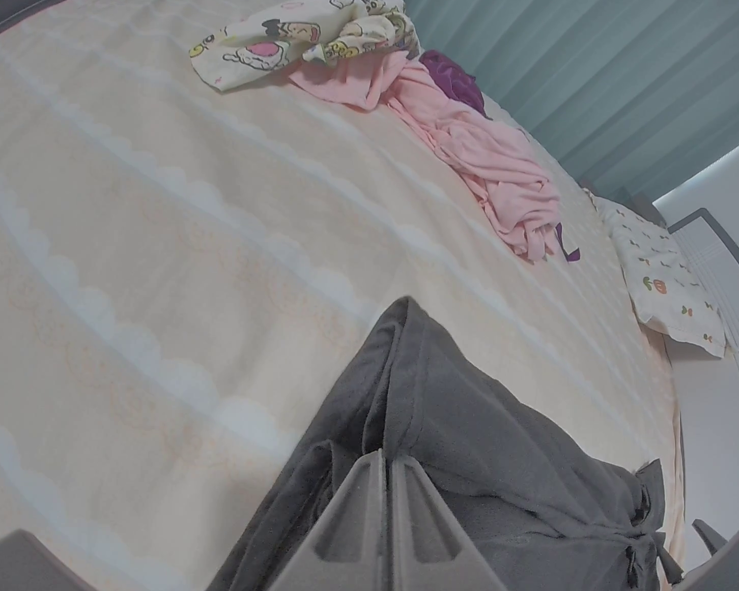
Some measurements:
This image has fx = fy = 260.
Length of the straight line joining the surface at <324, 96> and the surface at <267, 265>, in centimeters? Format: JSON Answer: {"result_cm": 21.7}
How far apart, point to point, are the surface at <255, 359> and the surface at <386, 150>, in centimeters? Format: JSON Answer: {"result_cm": 21.6}
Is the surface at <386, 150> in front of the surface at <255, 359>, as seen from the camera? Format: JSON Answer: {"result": false}
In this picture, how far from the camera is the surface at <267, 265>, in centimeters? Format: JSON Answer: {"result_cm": 13.0}
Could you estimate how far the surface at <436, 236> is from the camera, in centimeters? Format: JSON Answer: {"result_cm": 20.3}
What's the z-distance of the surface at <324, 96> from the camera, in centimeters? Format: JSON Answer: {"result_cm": 23.7}
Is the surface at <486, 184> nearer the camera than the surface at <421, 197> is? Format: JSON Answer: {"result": false}
